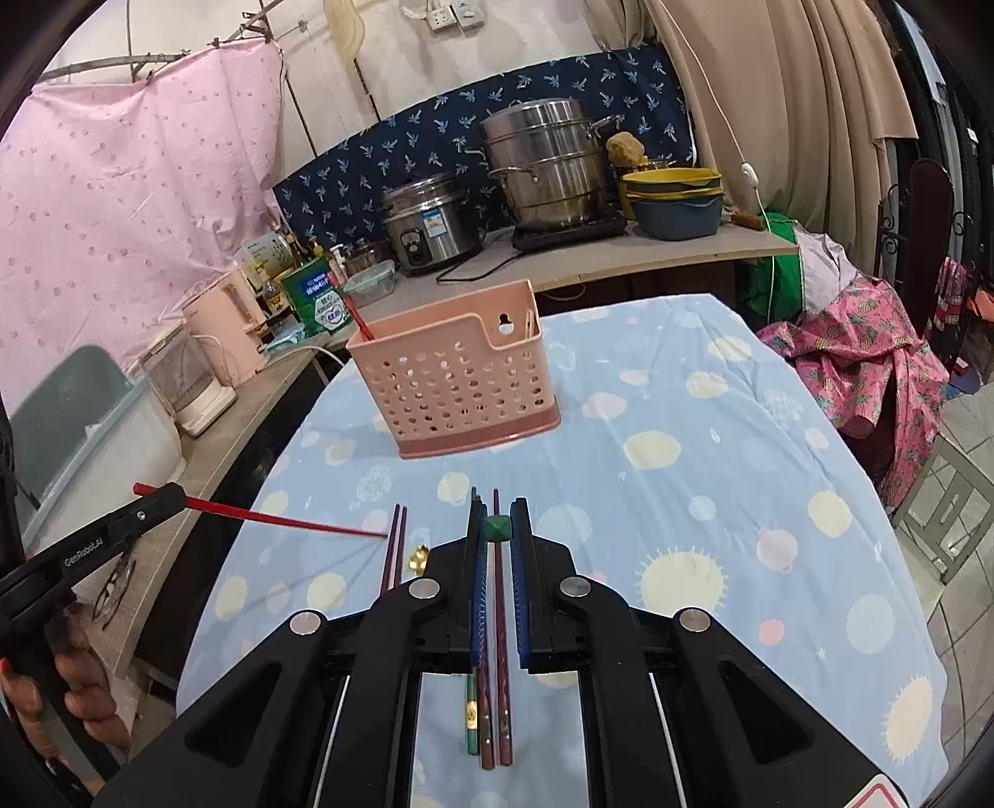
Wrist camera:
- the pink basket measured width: 17.6 centimeters.
